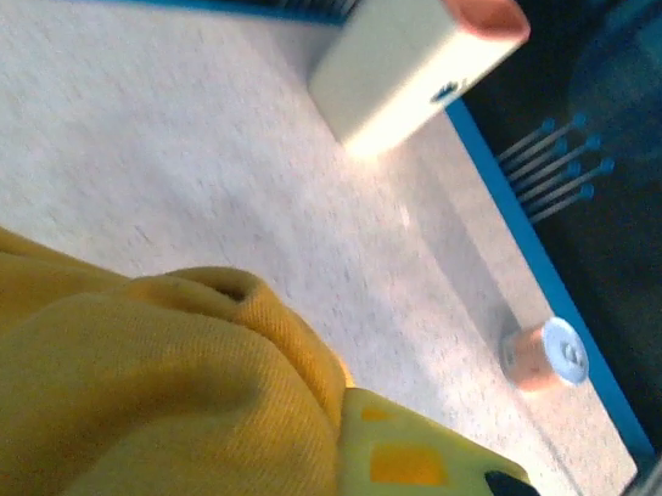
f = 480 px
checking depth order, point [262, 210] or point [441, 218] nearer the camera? point [262, 210]
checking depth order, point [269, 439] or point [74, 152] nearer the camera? point [269, 439]
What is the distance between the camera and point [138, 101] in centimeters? approximately 44.2 cm
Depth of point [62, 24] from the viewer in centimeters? approximately 43.2 cm
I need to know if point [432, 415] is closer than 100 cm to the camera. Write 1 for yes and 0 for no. 1
